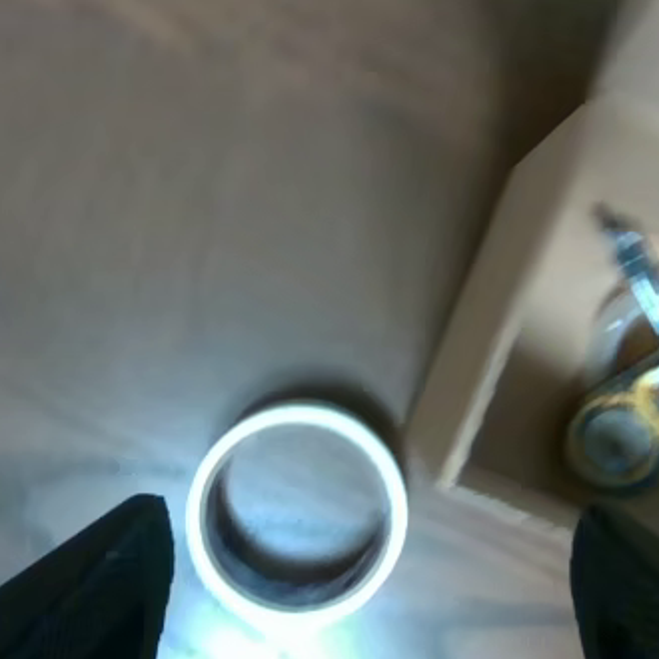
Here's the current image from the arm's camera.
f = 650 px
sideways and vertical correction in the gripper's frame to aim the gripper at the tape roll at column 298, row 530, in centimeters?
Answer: Left by 3.1 cm and down by 14.8 cm.
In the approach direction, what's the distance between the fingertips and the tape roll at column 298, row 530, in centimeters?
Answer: 14.7 cm.
